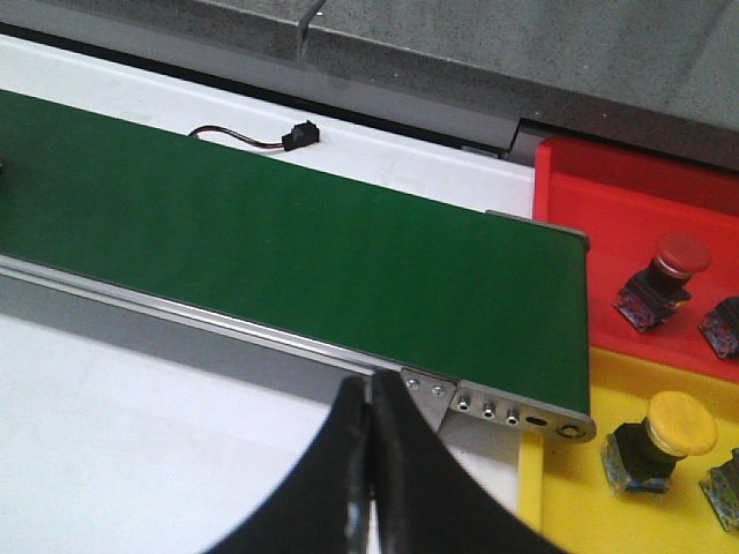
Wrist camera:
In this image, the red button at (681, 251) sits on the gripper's right.
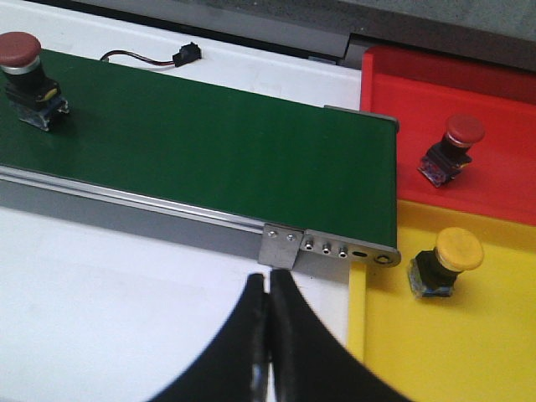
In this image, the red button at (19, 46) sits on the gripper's left.
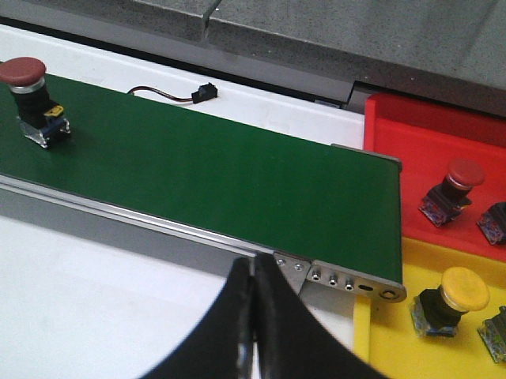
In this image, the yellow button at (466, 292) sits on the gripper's right.
